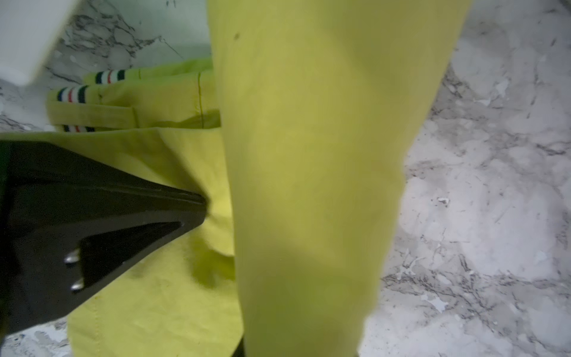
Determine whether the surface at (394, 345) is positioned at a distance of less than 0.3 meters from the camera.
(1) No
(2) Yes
(2)
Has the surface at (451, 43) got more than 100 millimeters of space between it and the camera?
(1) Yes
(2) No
(1)
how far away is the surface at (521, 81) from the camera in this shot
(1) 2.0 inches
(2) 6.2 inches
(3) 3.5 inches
(2)
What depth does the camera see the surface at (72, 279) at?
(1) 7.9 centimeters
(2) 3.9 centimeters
(1)
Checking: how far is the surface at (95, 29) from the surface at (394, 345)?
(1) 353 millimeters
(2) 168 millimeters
(1)
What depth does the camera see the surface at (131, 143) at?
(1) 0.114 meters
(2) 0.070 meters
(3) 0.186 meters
(1)
